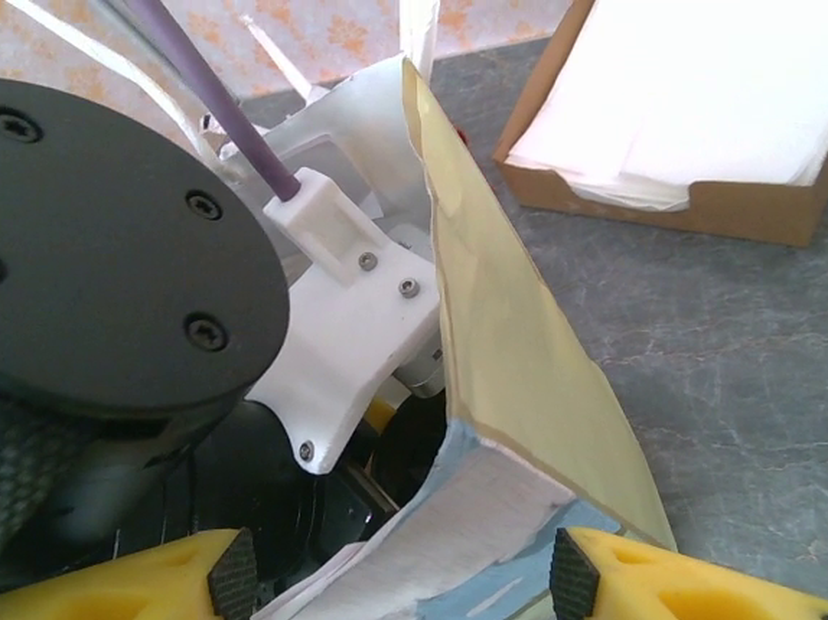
Query: How should I move, left or right, to get my gripper in line with the box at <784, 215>?
Result: Right.
Query: Estimate how much forward motion is left before the fingertips draw even with the box.
Result: 24.7 centimetres.
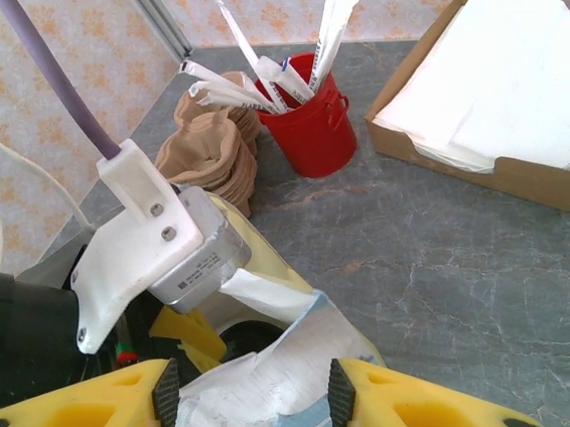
Query: How should I move, left or right, to get my gripper in line with the box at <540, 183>?
Result: Right.
Query: Estimate how much forward motion is left before the fingertips draw even with the box.
Result: 25.2 centimetres.
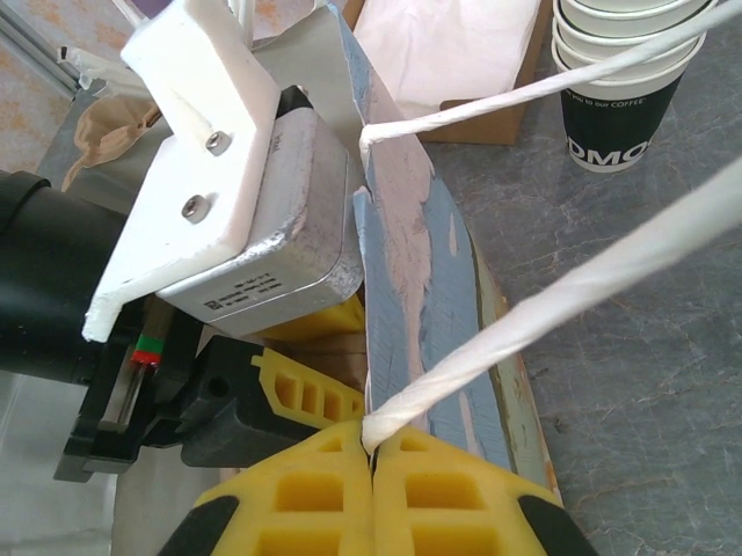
Query: How should I move, left or right, to get my gripper in line with the cup at <601, 23>?
Result: Right.
Query: Estimate how much forward motion is left before the fingertips draw even with the cup at <601, 23>.
Result: 21.9 centimetres.
